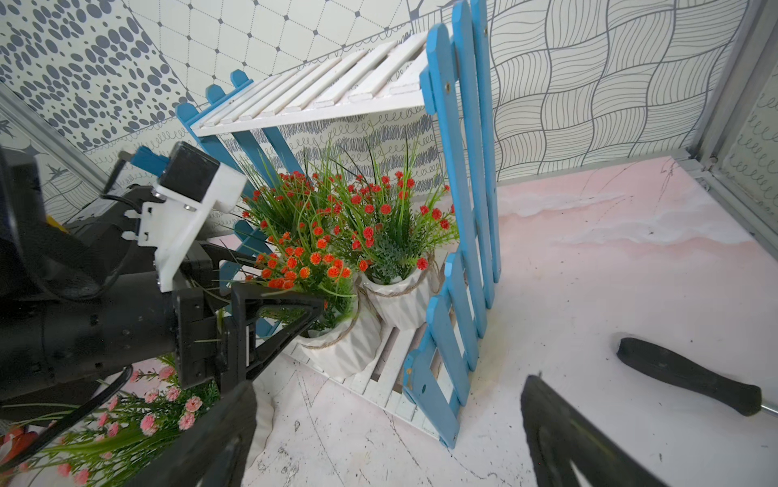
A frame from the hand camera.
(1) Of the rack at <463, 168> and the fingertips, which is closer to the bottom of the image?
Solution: The fingertips are closer to the bottom edge than the rack at <463, 168>.
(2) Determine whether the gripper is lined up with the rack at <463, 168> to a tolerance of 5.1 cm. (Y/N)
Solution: N
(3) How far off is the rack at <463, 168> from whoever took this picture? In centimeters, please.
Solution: Maybe 18.6 cm.
